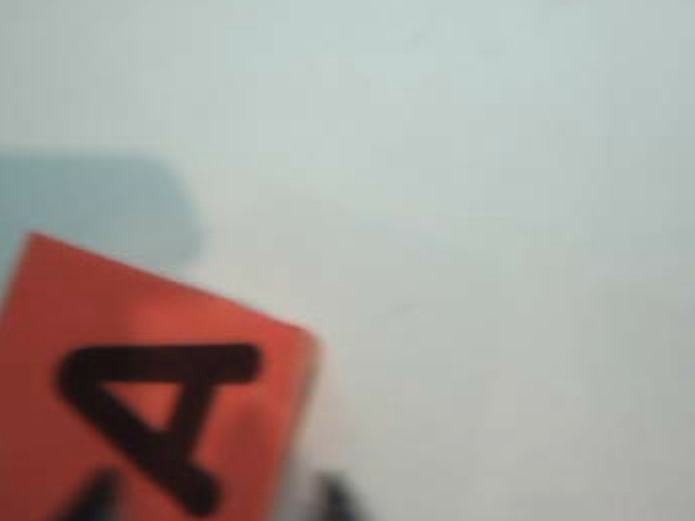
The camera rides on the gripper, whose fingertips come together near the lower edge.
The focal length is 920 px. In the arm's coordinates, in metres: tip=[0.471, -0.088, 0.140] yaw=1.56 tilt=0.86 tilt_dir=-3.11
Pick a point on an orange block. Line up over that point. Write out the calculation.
Orange block: at (110, 440)
Where the gripper would land: (255, 500)
Offset right in the picture ~ -0.022 m
Offset up in the picture ~ 0.008 m
Picture right, in the arm's axes = (cos(yaw), sin(yaw)) = (cos(1.56), sin(1.56)) = (0.011, 1.000)
Picture up, in the arm's axes = (-sin(yaw), cos(yaw)) = (-1.000, 0.011)
Move = offset right * picture right + offset up * picture up = -0.022 * (0.011, 1.000) + 0.008 * (-1.000, 0.011) = (-0.008, -0.022) m
Goal = tip + move = (0.471, -0.088) + (-0.008, -0.022) = (0.463, -0.110) m
Length of the move = sqrt((-0.008)**2 + (-0.022)**2) = 0.023 m
Already lined up (within 0.02 m)? 0.023 >= 0.02, so no
